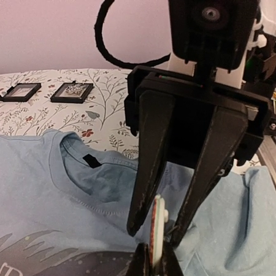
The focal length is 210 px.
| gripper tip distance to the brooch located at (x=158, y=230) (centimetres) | 1.6 |
